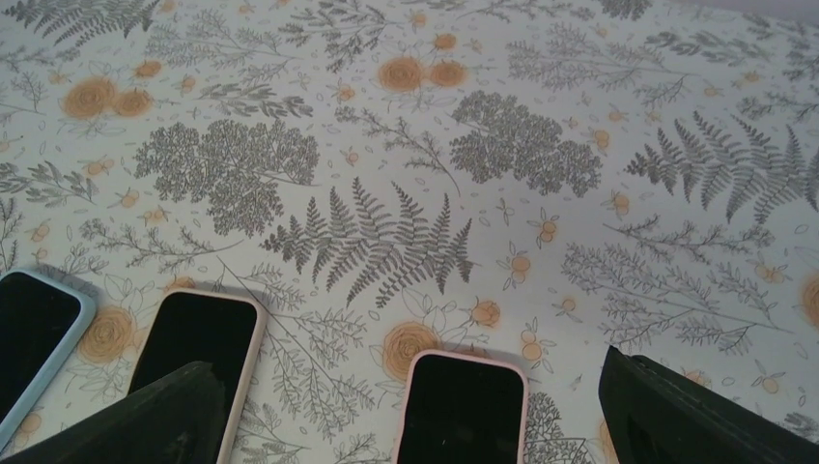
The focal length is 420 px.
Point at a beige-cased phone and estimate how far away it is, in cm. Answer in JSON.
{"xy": [198, 333], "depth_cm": 27.4}
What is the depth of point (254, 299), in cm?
29.4
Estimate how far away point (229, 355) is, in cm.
26.8
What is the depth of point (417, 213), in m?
0.316
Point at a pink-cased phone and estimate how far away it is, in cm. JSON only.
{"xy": [462, 407], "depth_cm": 25.4}
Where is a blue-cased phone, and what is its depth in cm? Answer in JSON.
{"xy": [34, 324], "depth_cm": 28.0}
